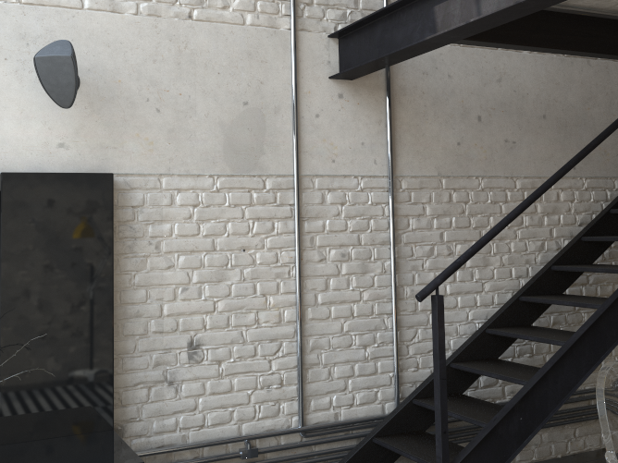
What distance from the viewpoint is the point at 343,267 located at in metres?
4.47

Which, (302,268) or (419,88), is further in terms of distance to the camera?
(419,88)

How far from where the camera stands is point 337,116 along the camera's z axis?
4.45m

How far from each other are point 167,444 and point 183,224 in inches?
41.4

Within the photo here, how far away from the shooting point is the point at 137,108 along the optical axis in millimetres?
4012

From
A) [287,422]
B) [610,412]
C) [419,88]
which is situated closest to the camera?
[610,412]

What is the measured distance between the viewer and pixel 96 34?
12.9 feet

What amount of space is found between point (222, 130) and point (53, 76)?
2.96 ft

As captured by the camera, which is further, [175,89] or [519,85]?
[519,85]

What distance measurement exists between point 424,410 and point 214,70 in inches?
82.5

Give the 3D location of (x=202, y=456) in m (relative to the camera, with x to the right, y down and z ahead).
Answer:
(-0.52, 1.09, 4.16)

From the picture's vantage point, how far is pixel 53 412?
12.4 ft

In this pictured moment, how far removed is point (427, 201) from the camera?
15.4 ft

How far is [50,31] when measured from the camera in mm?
3850

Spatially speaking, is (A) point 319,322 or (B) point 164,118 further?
(A) point 319,322

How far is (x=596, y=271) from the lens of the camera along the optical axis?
4434 mm

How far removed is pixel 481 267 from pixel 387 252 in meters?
0.65

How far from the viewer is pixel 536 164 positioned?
5.01m

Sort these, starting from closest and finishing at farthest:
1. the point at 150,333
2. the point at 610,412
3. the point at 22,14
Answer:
the point at 610,412 < the point at 22,14 < the point at 150,333

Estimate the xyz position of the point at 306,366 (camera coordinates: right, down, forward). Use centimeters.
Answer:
(-1, 70, 438)

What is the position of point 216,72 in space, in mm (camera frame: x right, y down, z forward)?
(-475, -813, 4172)

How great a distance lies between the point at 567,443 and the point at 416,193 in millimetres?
1866

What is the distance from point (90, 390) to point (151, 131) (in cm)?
123
